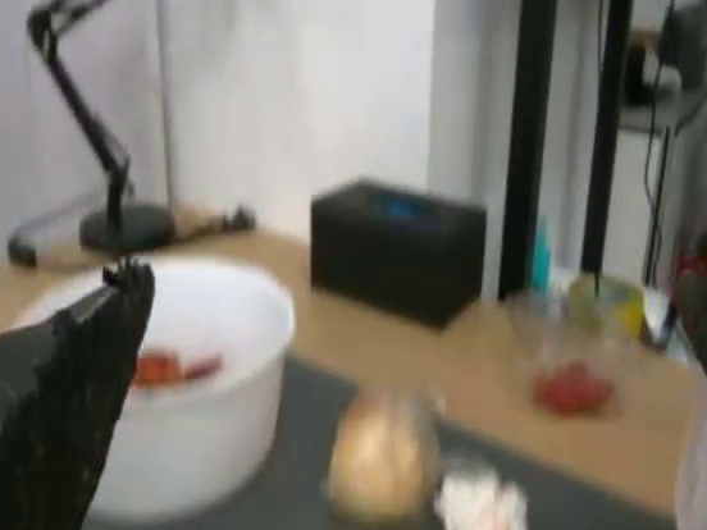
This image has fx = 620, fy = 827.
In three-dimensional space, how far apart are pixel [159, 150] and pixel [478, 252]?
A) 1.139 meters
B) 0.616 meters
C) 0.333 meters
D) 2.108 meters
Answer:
B
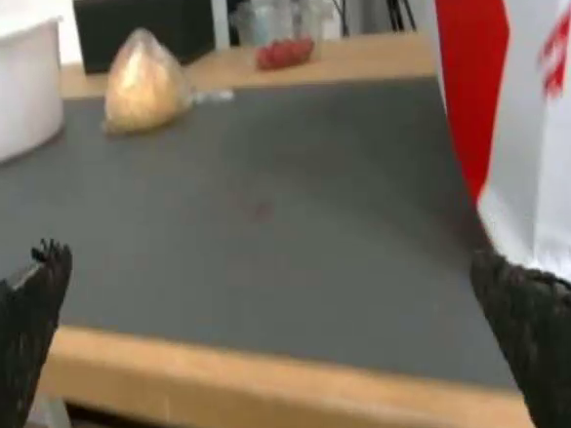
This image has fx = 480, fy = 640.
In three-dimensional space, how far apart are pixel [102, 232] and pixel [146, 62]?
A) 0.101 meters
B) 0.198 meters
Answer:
B
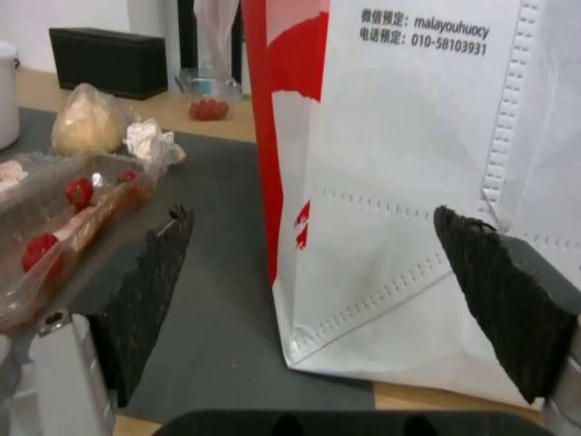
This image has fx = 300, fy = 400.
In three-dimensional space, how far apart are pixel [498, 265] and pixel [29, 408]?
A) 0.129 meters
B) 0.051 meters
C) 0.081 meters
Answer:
A
